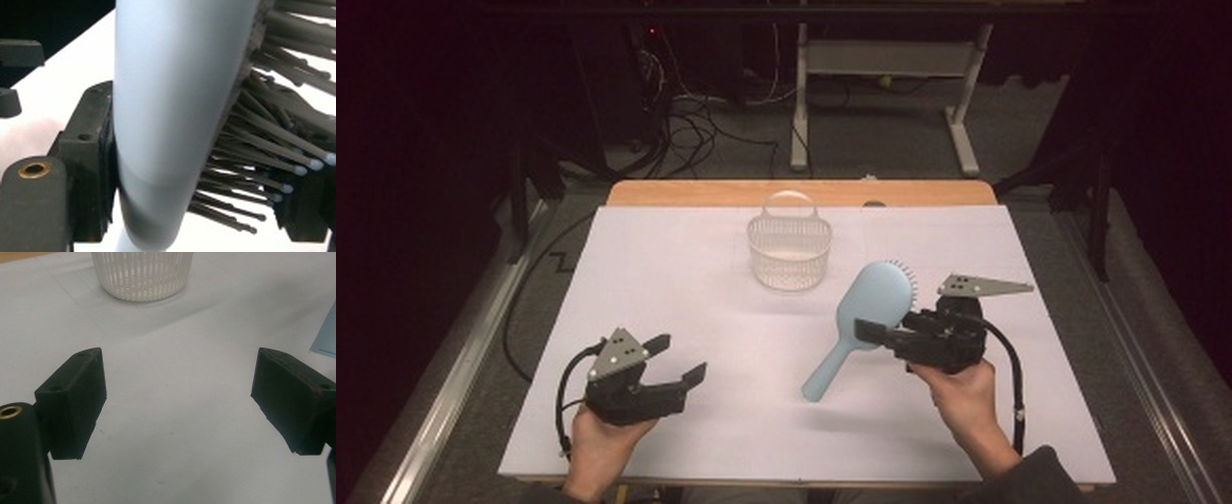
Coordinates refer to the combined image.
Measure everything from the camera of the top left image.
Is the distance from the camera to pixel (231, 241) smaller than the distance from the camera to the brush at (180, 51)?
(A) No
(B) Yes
(A) No
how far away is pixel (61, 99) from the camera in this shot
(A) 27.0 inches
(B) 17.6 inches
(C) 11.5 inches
(B) 17.6 inches
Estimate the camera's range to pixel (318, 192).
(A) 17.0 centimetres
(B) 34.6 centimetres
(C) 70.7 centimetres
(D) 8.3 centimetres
(D) 8.3 centimetres
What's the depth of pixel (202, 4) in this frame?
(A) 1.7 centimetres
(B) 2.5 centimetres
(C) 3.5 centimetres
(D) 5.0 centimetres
(D) 5.0 centimetres
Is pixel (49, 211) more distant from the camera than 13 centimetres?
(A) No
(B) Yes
(A) No
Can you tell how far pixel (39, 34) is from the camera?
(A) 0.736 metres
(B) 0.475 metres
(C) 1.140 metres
(C) 1.140 metres
